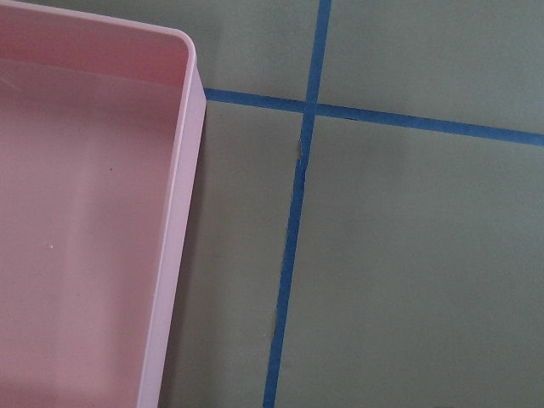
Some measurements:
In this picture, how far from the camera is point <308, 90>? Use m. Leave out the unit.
0.343
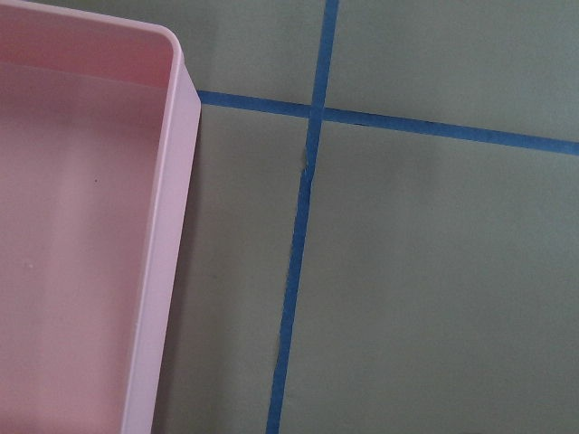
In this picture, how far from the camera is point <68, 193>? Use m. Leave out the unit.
0.327
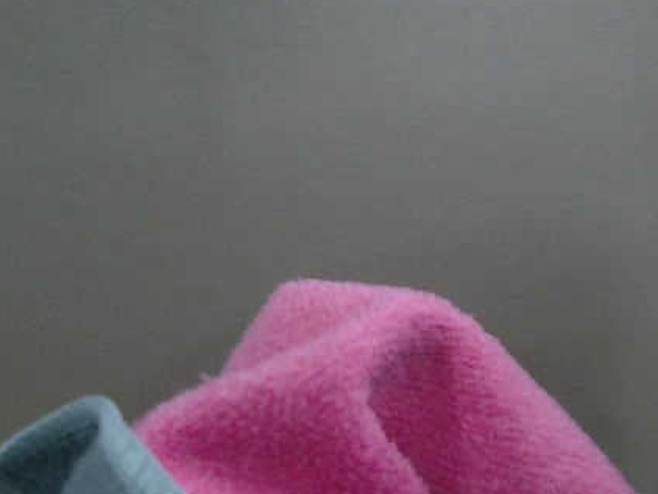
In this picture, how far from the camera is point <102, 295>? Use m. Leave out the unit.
0.179
